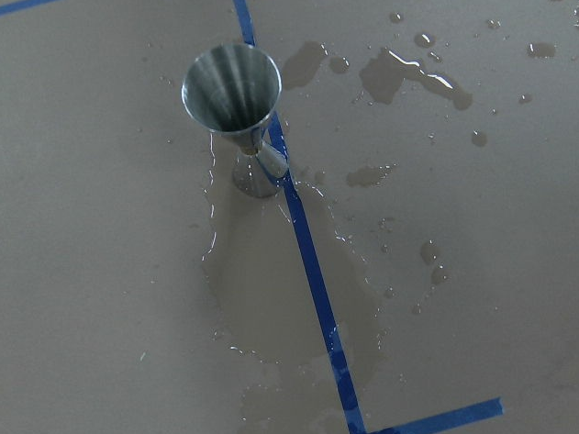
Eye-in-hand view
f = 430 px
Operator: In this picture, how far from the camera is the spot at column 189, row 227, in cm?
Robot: ~31.0cm.
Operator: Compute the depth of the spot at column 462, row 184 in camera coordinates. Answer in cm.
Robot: ~30.6cm.
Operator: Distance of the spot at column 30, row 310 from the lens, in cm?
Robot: ~30.3cm.
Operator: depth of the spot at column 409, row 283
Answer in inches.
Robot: ~11.5in.
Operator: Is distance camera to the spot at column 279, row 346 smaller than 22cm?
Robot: No.
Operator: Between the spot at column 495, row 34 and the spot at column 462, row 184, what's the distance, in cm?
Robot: ~12.8cm.
